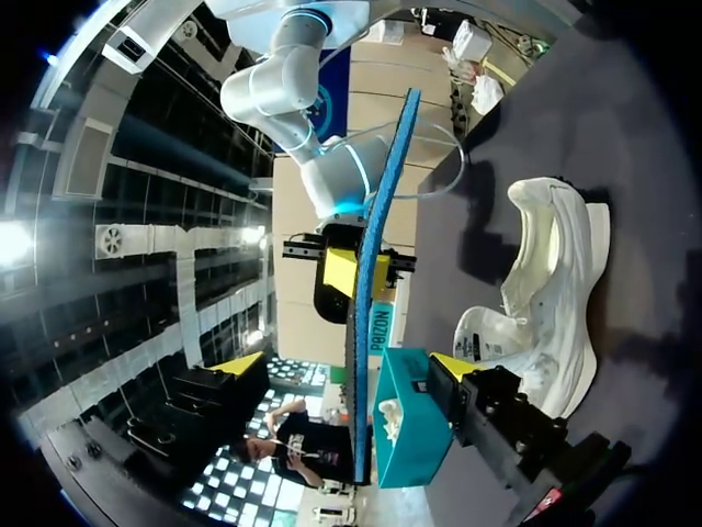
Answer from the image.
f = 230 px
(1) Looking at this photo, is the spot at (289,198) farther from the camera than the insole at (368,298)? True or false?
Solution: True.
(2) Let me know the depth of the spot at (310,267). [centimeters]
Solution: 232.6 cm.
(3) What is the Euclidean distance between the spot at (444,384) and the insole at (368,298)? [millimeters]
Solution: 52 mm.
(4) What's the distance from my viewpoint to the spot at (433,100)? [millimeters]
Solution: 1919 mm.
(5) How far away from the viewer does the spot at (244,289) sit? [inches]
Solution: 253.9 in.
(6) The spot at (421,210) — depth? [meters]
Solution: 0.914 m.
